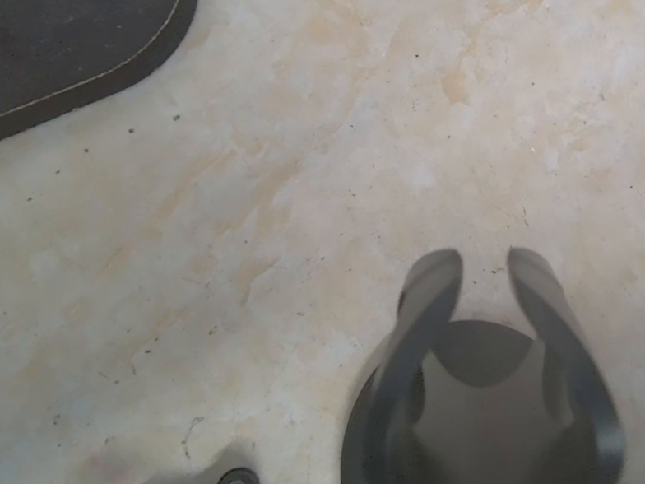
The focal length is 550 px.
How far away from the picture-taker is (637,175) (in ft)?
0.838

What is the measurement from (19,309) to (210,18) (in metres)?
0.163

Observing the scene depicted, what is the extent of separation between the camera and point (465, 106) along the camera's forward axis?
0.282 meters

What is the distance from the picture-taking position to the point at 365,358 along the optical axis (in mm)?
272

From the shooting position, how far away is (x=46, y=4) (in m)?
0.321

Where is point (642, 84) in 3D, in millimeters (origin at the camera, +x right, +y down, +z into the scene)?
(172, -79, 262)

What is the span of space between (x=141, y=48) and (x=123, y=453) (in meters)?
0.180

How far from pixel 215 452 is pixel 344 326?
0.074m

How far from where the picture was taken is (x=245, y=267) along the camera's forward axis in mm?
292

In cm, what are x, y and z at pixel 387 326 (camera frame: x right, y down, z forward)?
(3.3, 3.8, 27.2)

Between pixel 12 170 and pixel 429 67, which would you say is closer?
pixel 429 67

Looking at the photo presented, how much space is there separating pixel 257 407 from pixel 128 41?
182mm

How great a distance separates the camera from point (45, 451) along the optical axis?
11.71 inches

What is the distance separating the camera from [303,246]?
0.288 m

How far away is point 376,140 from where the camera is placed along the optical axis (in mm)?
289

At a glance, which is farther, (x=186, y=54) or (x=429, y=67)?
(x=186, y=54)

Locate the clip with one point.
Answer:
(482, 360)
